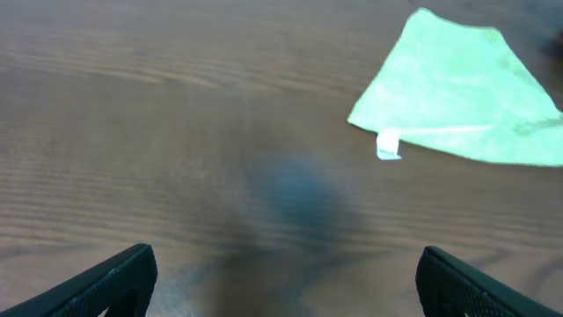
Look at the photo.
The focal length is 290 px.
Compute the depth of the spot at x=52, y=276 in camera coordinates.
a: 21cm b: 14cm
a
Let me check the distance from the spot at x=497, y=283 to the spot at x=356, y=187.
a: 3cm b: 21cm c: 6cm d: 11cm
b
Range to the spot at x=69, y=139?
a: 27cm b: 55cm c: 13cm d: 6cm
a
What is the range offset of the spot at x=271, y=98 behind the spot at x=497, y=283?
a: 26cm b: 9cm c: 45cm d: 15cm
a
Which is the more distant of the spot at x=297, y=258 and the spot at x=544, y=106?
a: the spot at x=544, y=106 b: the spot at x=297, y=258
a
